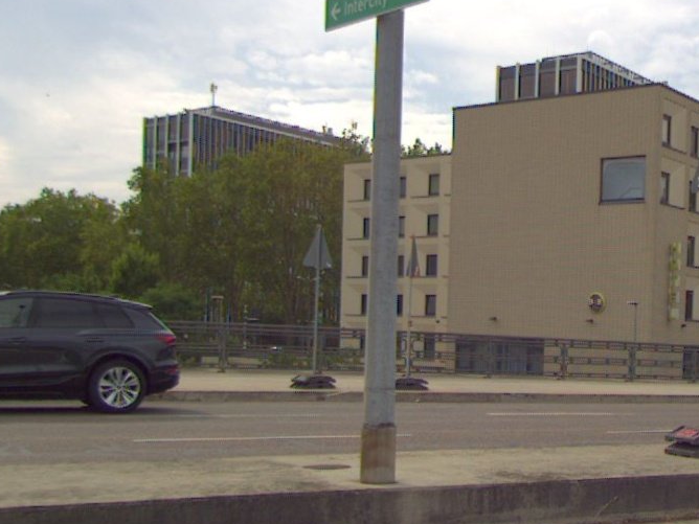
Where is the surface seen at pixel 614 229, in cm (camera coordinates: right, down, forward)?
(1327, -165, 5047)

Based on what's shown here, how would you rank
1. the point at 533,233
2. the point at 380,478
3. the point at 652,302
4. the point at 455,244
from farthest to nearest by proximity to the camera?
the point at 455,244
the point at 533,233
the point at 652,302
the point at 380,478

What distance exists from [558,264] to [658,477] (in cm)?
4675

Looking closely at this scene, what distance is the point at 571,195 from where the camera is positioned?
172 feet

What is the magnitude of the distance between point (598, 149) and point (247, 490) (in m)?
47.8

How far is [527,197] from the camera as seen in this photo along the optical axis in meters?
54.2

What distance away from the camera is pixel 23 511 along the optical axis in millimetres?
5389

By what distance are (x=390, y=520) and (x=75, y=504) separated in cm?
174

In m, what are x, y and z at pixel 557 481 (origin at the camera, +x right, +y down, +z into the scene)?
(1.35, 1.38, 6.54)

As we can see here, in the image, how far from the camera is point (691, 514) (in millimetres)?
6612

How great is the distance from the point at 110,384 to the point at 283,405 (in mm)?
2513

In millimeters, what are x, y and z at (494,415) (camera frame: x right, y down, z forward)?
(2080, 2119, 14605)

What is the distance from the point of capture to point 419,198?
2933 inches

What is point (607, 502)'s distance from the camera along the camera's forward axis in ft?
21.9

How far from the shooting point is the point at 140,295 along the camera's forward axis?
7387 cm

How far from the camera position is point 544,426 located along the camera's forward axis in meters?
12.7

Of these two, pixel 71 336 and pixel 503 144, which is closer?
pixel 71 336

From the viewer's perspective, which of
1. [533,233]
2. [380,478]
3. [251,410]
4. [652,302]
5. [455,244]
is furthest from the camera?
[455,244]

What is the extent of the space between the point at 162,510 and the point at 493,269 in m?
50.8

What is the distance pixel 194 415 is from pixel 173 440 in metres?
3.10

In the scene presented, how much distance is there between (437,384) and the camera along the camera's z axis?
20.2 m

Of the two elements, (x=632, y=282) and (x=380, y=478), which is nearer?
(x=380, y=478)

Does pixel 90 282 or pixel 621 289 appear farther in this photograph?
pixel 90 282
